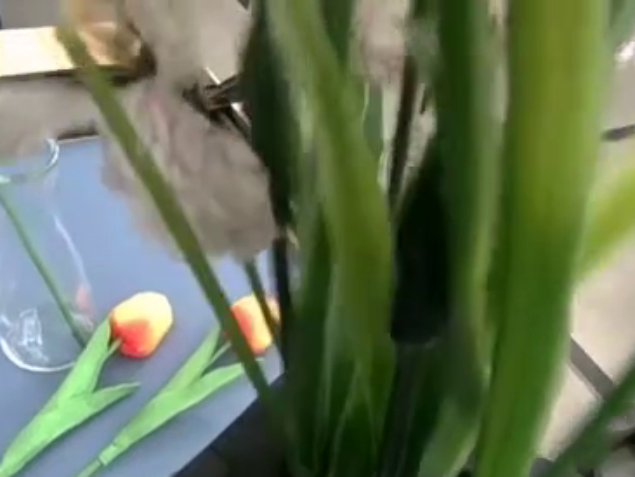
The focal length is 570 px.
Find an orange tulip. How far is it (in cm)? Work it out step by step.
Location: (143, 313)
Opposite edges: (115, 339), (171, 311)
Apparent size = √((171 - 115)² + (339 - 311)²) = 63 px
True size ≈ 3.9 cm
Depth = focal length × true size / apparent size = 570 × 3.9 / 63 = 35.3 cm
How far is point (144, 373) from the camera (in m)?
0.351
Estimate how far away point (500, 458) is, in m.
0.064
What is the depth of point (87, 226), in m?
0.418
